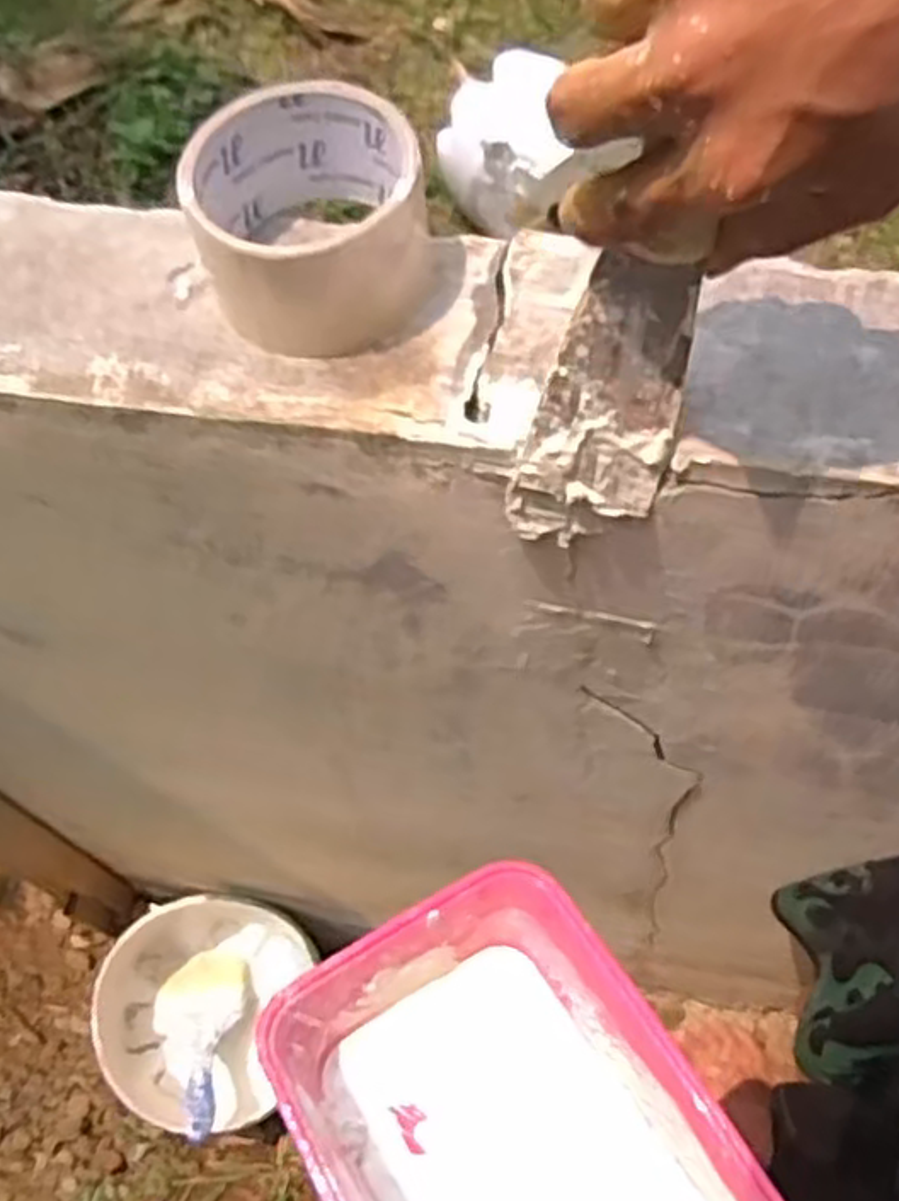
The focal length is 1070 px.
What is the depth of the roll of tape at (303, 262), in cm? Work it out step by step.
Edges: (303, 81), (303, 359)
Physical size ~ 10.5 cm
Size in pixels = 359 - 81 = 278 px
Distance from the camera = focal length * physical size / size in pixels = 1070 * 10.5 / 278 = 40.4 cm
